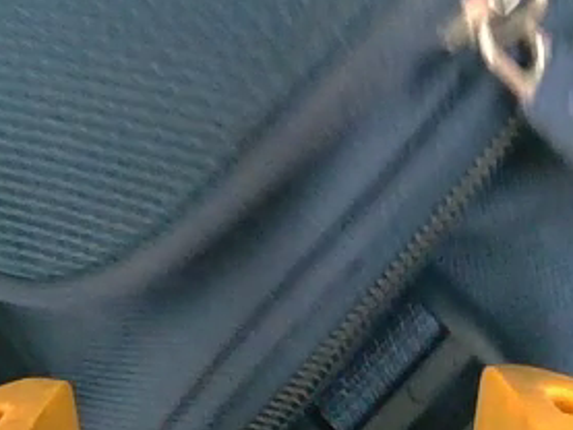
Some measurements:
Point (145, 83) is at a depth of ten centimetres.
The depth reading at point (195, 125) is ten centimetres.
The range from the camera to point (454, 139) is ten centimetres.
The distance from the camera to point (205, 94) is ten centimetres.
